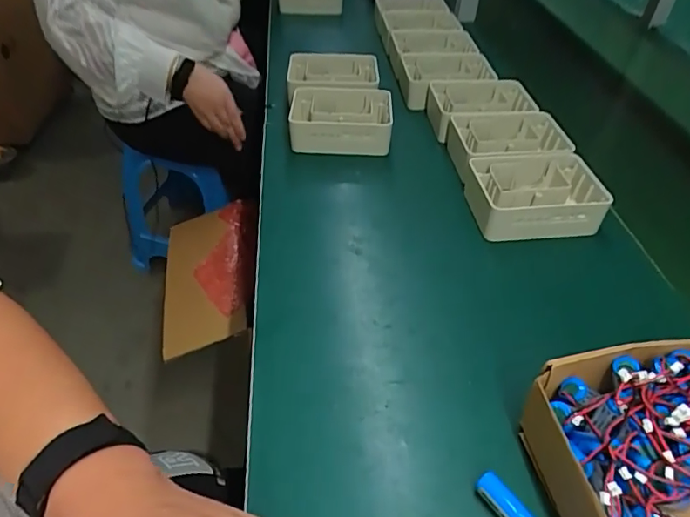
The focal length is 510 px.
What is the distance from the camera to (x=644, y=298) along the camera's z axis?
1.747ft

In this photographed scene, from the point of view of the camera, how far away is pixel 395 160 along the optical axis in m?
0.717

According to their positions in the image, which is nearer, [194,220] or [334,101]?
[334,101]

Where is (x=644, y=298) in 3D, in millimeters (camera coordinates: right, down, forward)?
(313, 41, 533)

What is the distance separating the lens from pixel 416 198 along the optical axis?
2.188ft

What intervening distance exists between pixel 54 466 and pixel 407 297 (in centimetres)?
33.5

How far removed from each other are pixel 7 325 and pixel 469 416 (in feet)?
1.220

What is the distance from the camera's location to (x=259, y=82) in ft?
3.898

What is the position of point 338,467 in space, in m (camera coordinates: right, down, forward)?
(-0.005, 0.164, 0.398)

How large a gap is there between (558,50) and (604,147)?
1.299 feet

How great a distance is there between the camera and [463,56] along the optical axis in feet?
2.811

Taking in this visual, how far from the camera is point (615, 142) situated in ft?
4.326

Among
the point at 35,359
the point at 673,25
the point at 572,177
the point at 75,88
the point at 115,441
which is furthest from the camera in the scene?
the point at 75,88

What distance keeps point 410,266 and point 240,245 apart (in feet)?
2.145

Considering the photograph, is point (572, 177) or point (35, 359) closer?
point (35, 359)

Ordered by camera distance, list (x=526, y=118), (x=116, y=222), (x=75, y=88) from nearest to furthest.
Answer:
(x=526, y=118), (x=116, y=222), (x=75, y=88)

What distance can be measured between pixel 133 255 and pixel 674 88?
1516 mm

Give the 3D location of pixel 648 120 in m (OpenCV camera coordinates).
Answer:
(0.741, -0.337, 1.243)

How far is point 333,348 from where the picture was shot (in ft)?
1.609

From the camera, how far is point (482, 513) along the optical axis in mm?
374

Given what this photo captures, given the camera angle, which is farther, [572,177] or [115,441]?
[572,177]

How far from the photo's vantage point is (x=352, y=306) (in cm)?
52.4

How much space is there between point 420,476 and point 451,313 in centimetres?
17.4
